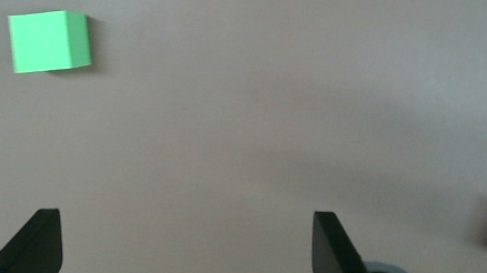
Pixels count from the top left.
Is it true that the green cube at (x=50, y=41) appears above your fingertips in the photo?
Yes.
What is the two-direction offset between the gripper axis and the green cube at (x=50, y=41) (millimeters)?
Move the gripper 159 mm to the left and 70 mm up.
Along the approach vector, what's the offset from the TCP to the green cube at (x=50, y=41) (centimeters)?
Close to 28.7 cm.
